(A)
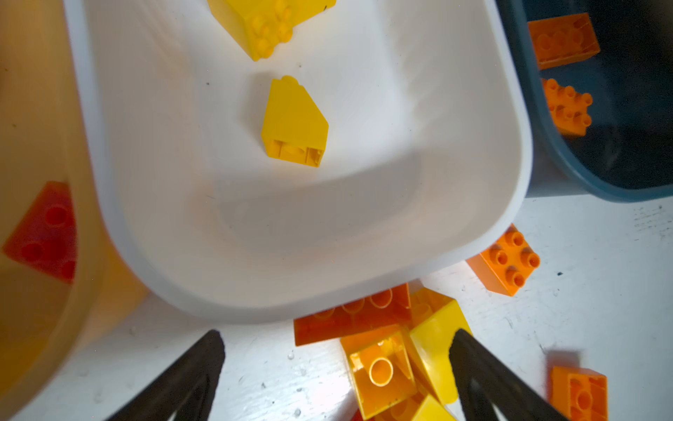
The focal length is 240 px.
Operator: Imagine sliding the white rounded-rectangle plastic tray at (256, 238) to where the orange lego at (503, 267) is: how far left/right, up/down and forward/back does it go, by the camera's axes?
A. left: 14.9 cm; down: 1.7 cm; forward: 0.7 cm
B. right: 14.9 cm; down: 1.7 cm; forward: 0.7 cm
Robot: B.
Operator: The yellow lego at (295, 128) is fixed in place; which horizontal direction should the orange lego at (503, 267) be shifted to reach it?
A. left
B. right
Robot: A.
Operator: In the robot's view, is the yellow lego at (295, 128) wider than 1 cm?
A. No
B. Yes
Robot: B.
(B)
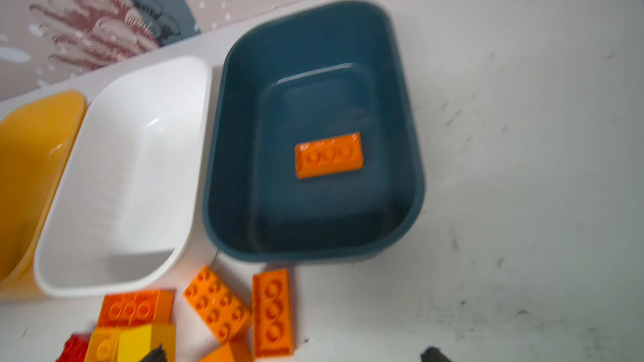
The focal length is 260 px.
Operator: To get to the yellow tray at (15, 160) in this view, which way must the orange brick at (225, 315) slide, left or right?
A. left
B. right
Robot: A.
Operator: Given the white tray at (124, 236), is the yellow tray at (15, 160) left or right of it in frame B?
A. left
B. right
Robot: A.
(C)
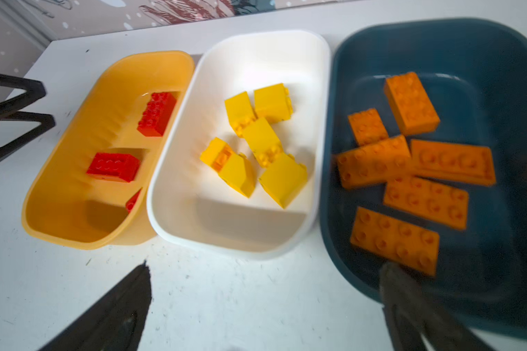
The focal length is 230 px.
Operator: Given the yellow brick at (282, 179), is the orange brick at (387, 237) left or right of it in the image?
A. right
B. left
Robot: A.
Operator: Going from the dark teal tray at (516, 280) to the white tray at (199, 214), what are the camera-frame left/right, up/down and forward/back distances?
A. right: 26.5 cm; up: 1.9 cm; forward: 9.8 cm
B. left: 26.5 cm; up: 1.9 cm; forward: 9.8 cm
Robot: B.
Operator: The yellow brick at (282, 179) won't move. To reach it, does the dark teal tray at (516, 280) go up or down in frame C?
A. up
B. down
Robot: A.
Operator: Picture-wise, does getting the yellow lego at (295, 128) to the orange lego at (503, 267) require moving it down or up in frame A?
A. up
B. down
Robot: B.
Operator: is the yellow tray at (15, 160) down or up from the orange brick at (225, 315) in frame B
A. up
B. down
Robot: A.
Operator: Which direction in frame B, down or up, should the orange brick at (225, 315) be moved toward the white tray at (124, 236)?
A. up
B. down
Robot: A.
